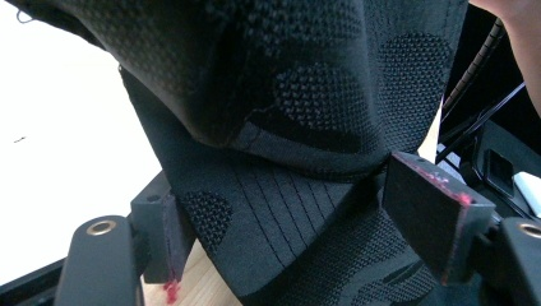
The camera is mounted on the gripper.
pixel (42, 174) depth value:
5.7 in.
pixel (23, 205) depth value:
5.3 in.
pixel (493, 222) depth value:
2.5 in.
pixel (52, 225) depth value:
5.3 in.
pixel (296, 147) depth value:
3.3 in.
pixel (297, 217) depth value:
3.6 in.
